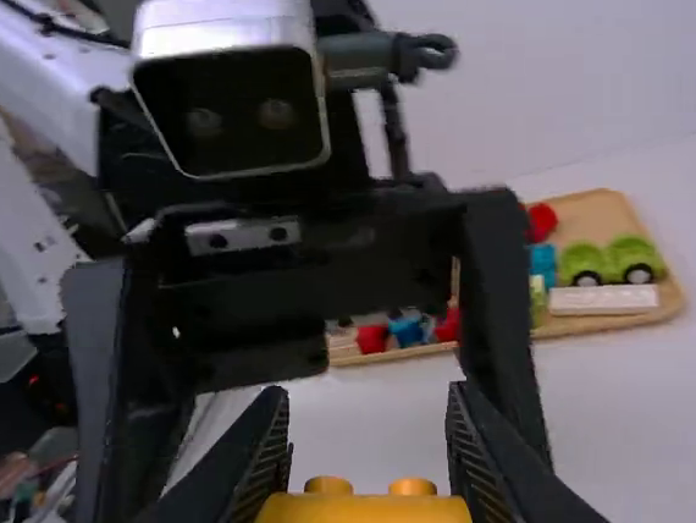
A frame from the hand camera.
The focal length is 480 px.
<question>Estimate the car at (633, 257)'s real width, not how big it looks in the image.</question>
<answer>~0.047 m</answer>
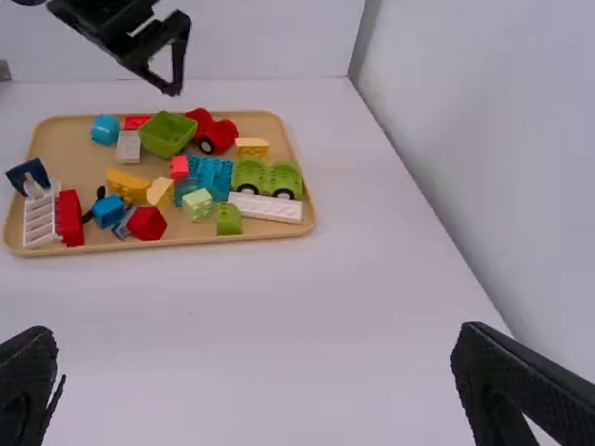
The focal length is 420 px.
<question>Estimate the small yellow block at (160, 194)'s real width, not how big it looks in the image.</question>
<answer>~0.033 m</answer>
